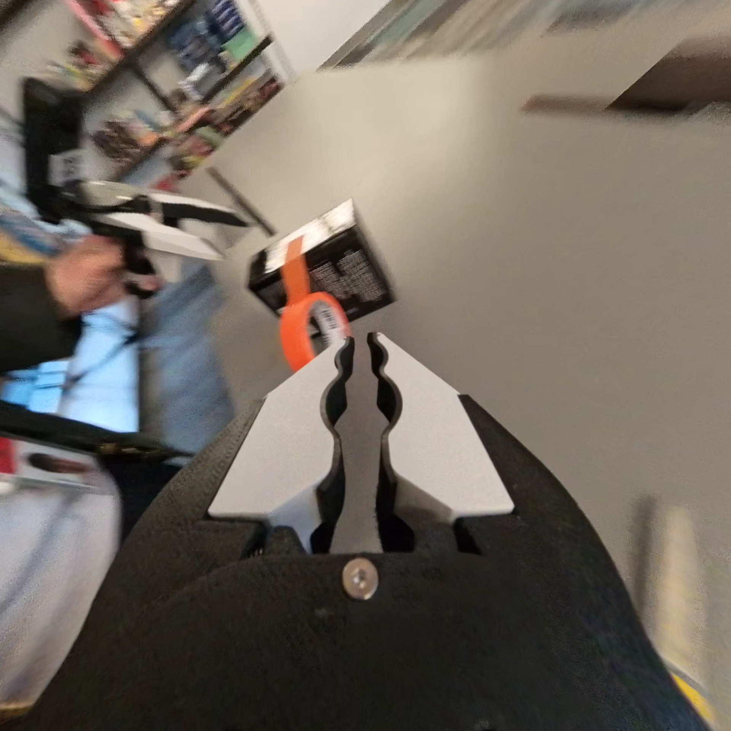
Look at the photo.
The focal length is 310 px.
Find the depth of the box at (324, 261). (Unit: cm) 31.5 cm.
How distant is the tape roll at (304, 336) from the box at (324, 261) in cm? 8.5 cm.
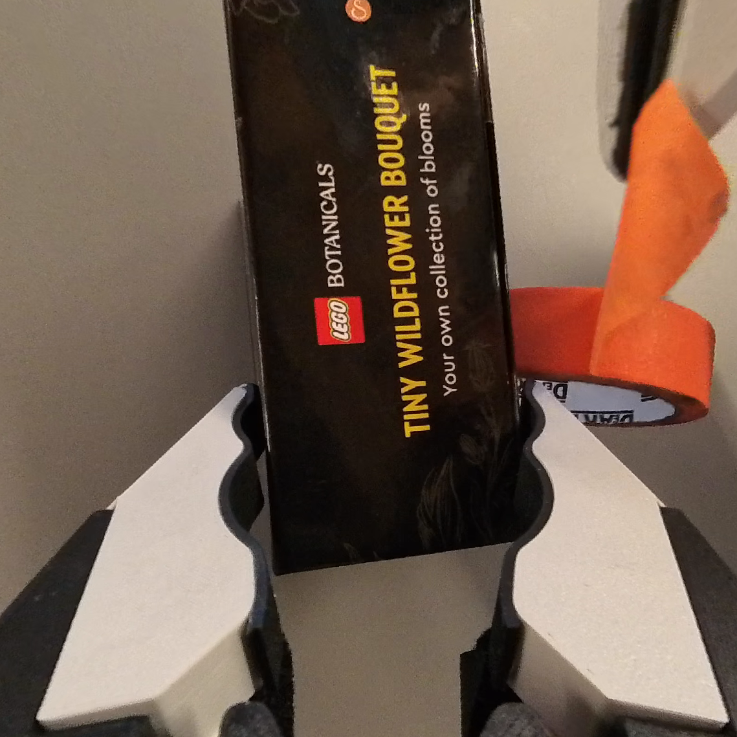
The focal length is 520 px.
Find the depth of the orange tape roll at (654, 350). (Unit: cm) 14.6 cm.
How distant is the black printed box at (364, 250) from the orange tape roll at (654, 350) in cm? 9.0 cm.
